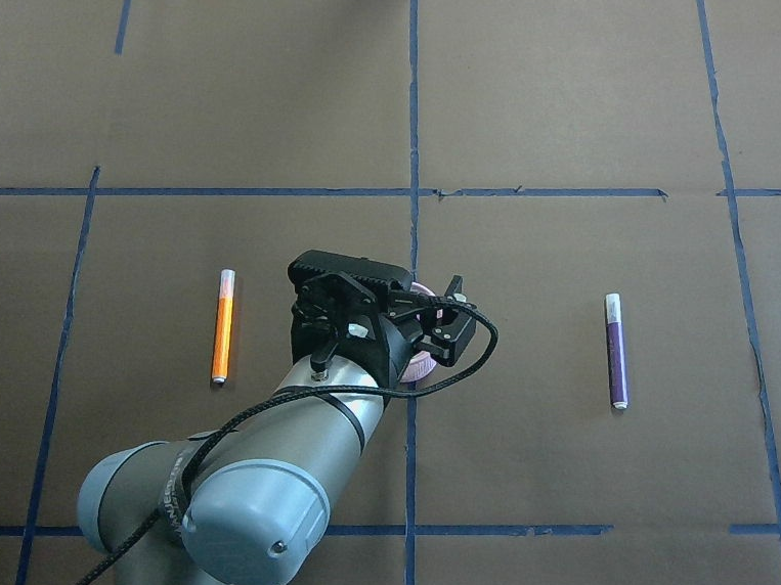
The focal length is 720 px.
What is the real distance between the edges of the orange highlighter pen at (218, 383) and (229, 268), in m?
0.137
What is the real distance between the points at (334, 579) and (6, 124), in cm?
70.7
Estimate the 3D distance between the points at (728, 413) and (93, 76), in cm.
90.0
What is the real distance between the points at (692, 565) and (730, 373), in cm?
21.4
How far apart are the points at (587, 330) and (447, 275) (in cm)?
17.6
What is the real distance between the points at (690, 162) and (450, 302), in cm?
46.7
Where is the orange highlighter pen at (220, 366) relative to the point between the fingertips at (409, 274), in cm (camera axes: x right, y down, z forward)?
-21.8, 10.3, 13.4
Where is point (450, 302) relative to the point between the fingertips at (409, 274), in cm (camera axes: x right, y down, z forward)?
3.7, 2.4, -5.5
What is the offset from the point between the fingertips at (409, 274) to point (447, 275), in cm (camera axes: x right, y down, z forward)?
4.0, 0.0, 18.3
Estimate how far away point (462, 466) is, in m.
0.782
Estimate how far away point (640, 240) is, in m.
0.880
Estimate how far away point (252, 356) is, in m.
0.822
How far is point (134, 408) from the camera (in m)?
0.796
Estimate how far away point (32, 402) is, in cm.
79.9
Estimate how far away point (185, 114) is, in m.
0.933
